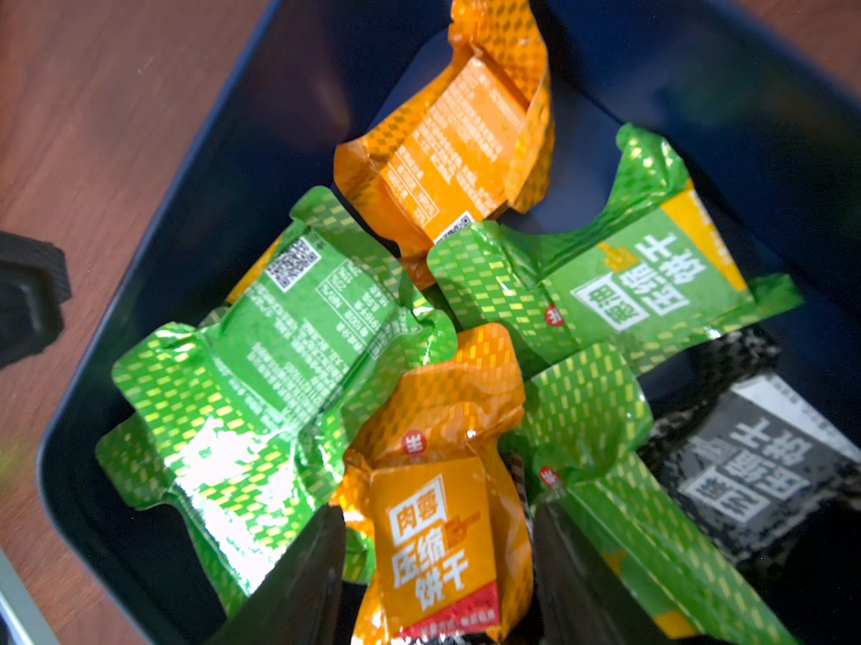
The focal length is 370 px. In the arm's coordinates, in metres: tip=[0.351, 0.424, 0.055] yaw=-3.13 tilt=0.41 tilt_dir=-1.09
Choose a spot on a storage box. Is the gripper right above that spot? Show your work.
Storage box: pixel (834, 207)
Going straight down, the gripper lands at: (448, 531)
Error right in the picture ≈ 0.080 m
Error up in the picture ≈ 0.075 m
Picture right, in the arm's axes = (cos(yaw), sin(yaw)) = (cos(-3.13), sin(-3.13)) = (-1.000, -0.012)
Picture up, in the arm's axes = (-sin(yaw), cos(yaw)) = (0.012, -1.000)
Move = error right × picture right + error up × picture up = 0.080 × (-1.000, -0.012) + 0.075 × (0.012, -1.000) = (-0.079, -0.076) m
New position = tip + move = (0.351, 0.424) + (-0.079, -0.076) = (0.272, 0.348) m
Distance to move = √((-0.079)² + (-0.076)²) = 0.110 m
Lined up (within 0.02 m)? 0.110 ≥ 0.02, so no
